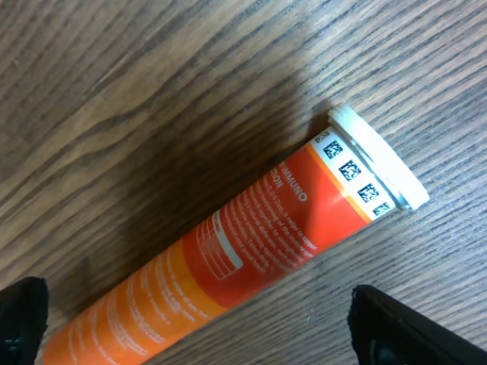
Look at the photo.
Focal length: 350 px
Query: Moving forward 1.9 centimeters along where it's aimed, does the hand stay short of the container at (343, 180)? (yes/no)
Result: No
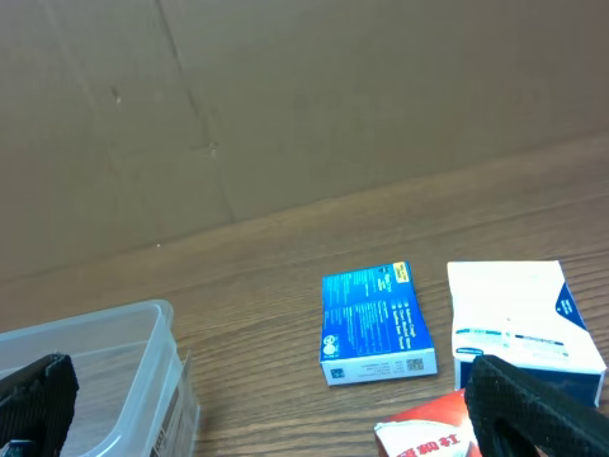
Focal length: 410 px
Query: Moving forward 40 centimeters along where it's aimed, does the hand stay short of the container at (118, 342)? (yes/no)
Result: No
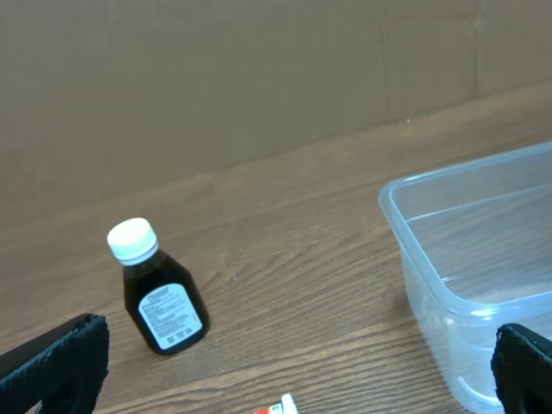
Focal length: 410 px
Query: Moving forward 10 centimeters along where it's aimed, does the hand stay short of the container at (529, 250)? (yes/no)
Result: Yes
